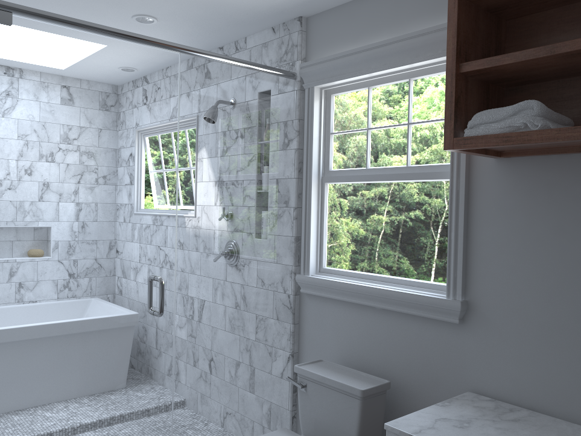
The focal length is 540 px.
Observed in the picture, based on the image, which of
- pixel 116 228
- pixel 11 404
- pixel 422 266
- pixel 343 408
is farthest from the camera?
pixel 422 266

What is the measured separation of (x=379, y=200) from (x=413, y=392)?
496 inches

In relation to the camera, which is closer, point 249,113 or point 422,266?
point 249,113

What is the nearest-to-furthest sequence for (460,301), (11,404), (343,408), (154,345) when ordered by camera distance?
(460,301) → (343,408) → (11,404) → (154,345)

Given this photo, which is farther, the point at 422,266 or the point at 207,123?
the point at 422,266

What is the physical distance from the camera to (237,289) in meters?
5.54

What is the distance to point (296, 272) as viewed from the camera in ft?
9.73

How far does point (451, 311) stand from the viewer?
2.21 metres

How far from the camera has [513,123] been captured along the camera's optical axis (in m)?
1.70

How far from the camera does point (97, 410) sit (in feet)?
15.5

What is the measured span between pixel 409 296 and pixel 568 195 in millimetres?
774

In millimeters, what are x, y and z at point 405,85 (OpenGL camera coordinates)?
(3275, 3756, -15221)

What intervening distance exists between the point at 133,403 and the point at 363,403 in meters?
3.34

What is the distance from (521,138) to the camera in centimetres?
167

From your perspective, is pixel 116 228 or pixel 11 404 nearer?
pixel 11 404

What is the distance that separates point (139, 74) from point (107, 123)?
2.57 feet

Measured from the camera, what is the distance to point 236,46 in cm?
339

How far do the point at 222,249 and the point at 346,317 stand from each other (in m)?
3.21

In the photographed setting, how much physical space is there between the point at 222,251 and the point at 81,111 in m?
2.85

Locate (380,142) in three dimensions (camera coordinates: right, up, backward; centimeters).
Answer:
(256, 213, -1515)

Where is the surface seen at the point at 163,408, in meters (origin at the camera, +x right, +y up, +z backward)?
(-1.21, -1.81, -5.08)

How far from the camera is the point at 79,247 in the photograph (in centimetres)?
608

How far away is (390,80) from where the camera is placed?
260 centimetres
